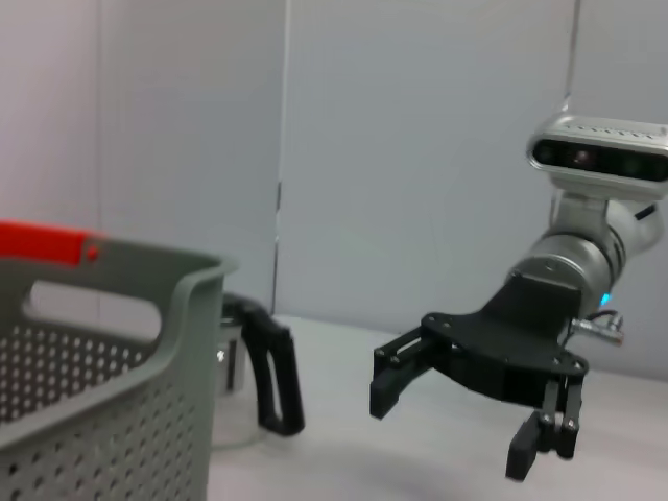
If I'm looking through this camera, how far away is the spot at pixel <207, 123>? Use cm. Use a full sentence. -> The estimated depth of the spot at pixel <207, 123> from the camera is 75.3 cm.
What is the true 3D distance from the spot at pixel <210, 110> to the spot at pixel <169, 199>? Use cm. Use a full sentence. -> The vector from the spot at pixel <210, 110> to the spot at pixel <169, 199> has a length of 12.6 cm.
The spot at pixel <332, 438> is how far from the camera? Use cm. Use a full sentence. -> The range from the camera to the spot at pixel <332, 438> is 56.2 cm.
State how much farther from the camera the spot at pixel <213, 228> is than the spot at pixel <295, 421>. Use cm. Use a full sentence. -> The distance from the camera to the spot at pixel <213, 228> exceeds that to the spot at pixel <295, 421> by 28.3 cm.
